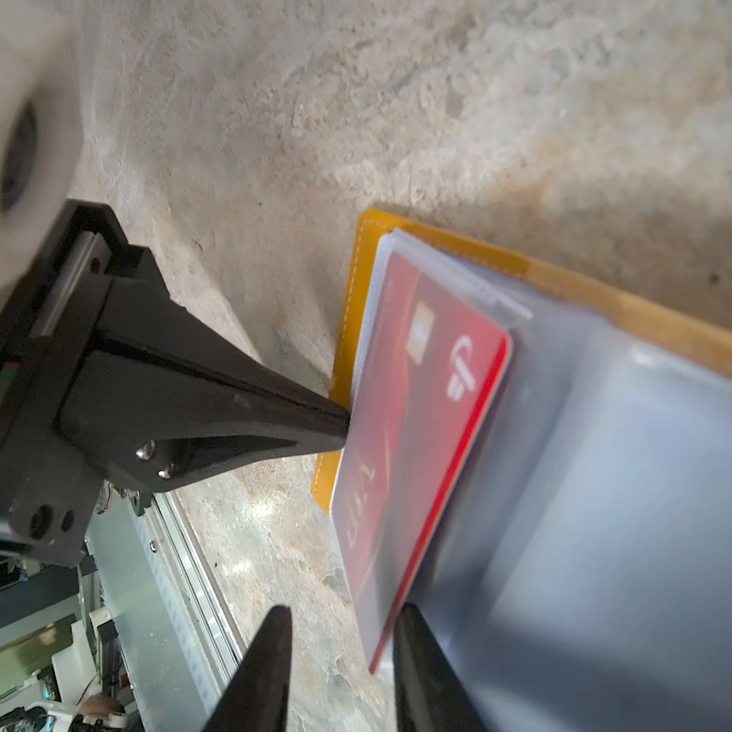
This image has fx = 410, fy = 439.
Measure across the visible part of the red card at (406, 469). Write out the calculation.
Physical size ≈ 8.1 cm
Opposite edges: (362, 640), (452, 292)
Apparent size = √((452 - 362)² + (640 - 292)²) = 359 px
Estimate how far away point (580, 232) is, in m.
0.083
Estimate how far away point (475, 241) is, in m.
0.098
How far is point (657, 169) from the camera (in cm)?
7.2
